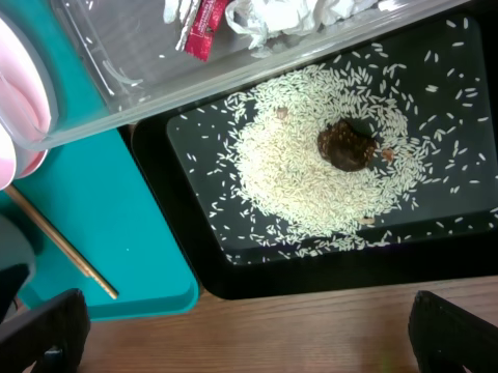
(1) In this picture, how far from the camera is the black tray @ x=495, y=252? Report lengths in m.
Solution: 0.253 m
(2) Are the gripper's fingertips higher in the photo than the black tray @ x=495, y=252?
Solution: No
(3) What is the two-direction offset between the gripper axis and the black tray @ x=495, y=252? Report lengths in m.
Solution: Right by 0.188 m; down by 0.081 m
